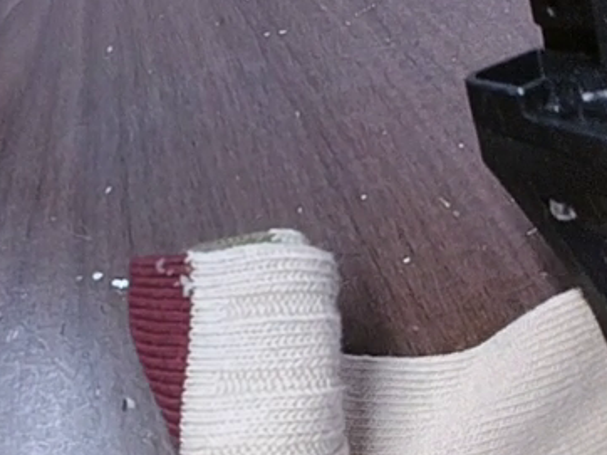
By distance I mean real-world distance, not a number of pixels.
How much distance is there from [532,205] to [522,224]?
4.8 cm

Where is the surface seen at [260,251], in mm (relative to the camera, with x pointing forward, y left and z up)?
(95, 7, -4)

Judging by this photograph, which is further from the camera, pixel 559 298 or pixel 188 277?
pixel 559 298

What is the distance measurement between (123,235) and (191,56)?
0.077m

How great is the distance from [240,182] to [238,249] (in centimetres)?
6.4

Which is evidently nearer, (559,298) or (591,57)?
(591,57)

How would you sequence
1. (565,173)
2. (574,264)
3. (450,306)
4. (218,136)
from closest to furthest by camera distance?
1. (565,173)
2. (574,264)
3. (450,306)
4. (218,136)

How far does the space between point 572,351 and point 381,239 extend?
5.6cm

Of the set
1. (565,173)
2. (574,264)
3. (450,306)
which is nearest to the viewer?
(565,173)

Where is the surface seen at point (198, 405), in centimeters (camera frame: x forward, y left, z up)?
(8.6, 1.6, -2.8)

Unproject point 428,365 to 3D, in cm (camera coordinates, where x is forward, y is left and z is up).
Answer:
(12.4, -2.8, -3.1)

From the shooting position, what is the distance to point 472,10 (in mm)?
207

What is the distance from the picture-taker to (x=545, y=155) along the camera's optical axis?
3.50 inches

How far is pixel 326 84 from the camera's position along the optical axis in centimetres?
18.1

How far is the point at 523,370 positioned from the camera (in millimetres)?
118

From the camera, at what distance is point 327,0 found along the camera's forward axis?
0.210 meters

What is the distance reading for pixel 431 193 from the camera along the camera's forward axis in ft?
0.508

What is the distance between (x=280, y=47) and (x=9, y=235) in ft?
0.362

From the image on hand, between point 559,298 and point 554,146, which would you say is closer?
point 554,146

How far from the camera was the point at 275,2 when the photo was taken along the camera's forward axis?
8.26 inches

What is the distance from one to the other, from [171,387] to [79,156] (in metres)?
0.099

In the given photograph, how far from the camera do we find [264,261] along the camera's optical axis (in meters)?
0.094

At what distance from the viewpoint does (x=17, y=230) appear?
0.149 meters
